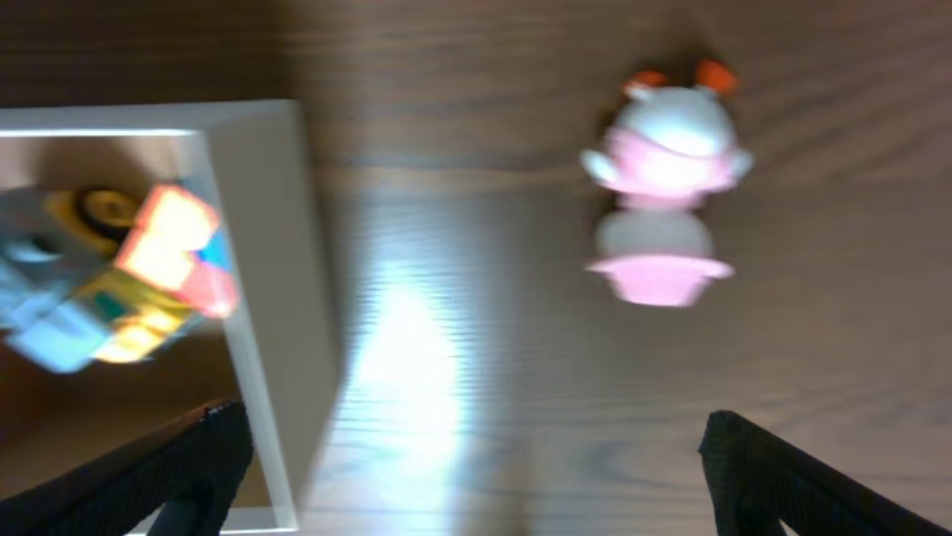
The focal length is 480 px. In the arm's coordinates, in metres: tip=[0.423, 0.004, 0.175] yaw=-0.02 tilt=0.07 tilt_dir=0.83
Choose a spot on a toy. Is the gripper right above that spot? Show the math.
Toy: at (676, 161)
Going straight down, the gripper lands at: (457, 205)
Error right in the image ≈ 0.098 m
Error up in the image ≈ 0.031 m
Image right, in the arm's axes = (cos(yaw), sin(yaw)) = (cos(-0.02), sin(-0.02)) = (1.000, -0.020)
Image up, in the arm's axes = (-sin(yaw), cos(yaw)) = (0.020, 1.000)
Move = error right * image right + error up * image up = 0.098 * (1.000, -0.020) + 0.031 * (0.020, 1.000) = (0.099, 0.029) m
Target = tip + move = (0.423, 0.004) + (0.099, 0.029) = (0.522, 0.033) m
Distance to move = sqrt(0.099^2 + 0.029^2) = 0.103 m
Lined up (within 0.02 m)? 0.103 >= 0.02, so no
